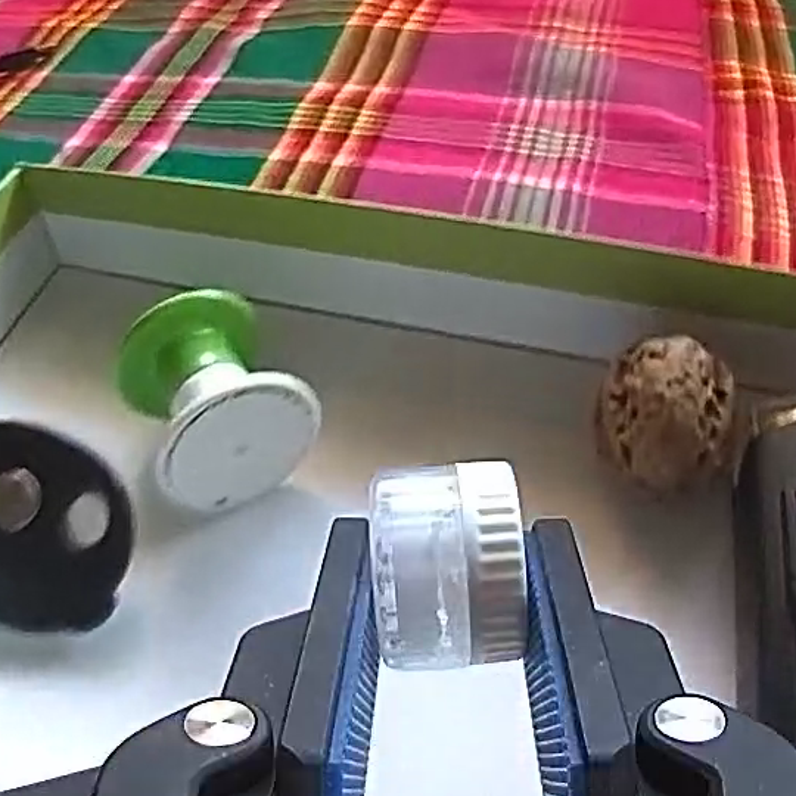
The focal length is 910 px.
[request] If the green-and-white spool stays put, which way does the white lid go to reach it, right or left?
[reply] left
[request] Is the brown textured ball sitting left or right of the white lid in the photo?
[reply] right
[request] Which is true of the brown textured ball compared with the white lid: it is farther from the camera, or it is closer to the camera?
[reply] farther
[request] Would a robot that picked up the green-and-white spool and carried it to the white lid need to move it farther from the camera or closer to the camera?
[reply] closer
[request] Compared with 70 millimetres, is the brown textured ball wider? Return a boolean.
[reply] false
